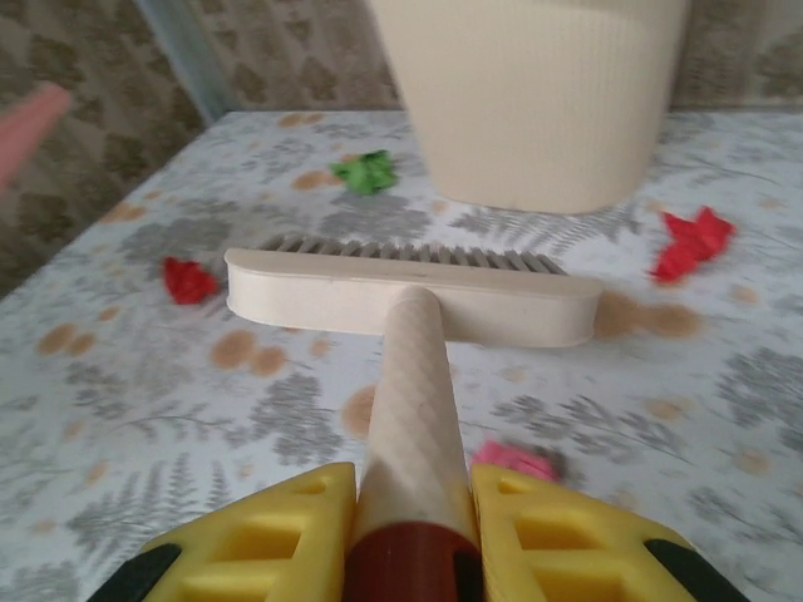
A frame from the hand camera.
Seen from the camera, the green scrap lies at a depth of 496 millimeters.
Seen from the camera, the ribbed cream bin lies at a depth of 339 millimeters.
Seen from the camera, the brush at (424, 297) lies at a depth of 175 millimeters.
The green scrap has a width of 53 millimeters.
